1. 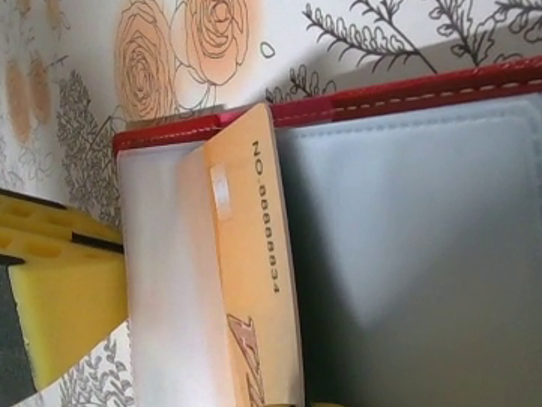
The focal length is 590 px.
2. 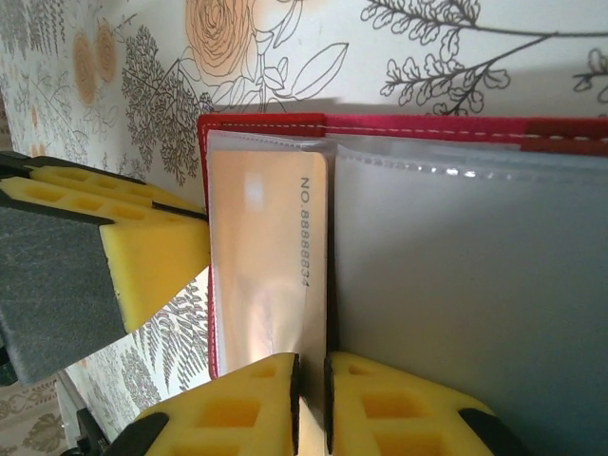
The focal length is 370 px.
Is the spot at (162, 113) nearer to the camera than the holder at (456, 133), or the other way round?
The holder at (456, 133).
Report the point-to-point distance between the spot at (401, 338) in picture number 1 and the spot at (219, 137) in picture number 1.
2.0 in.
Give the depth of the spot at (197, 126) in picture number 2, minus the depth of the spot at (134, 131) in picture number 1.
-1.1 in.
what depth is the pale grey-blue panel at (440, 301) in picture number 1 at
3.0 in.
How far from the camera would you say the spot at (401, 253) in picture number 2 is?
2.8 in.
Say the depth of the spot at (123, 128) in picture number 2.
7.4 in.
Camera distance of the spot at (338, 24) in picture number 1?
3.8 in.
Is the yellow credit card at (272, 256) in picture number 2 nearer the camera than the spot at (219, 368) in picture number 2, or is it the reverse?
The yellow credit card at (272, 256) in picture number 2.
